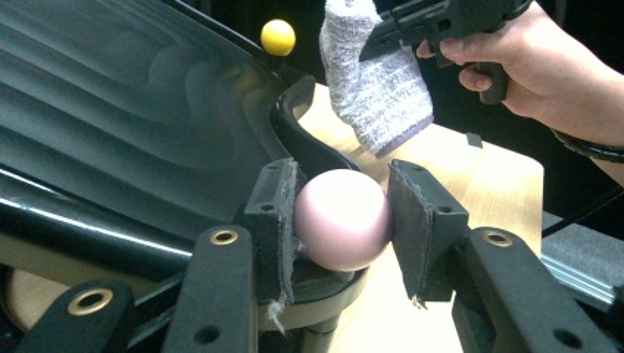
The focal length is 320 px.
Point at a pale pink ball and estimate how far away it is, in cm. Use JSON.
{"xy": [342, 227], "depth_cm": 9.4}
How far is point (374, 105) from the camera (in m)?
0.282
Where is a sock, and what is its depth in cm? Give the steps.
Location: (378, 88)
Opposite edges: (329, 88), (414, 54)
Size in pixels = √((414 - 329)² + (88 - 54)²) = 92 px
Physical size ≈ 7.7 cm
Depth = focal length × physical size / size in pixels = 320 × 7.7 / 92 = 26.8 cm
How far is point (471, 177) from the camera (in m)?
0.401
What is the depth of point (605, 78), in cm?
24.1
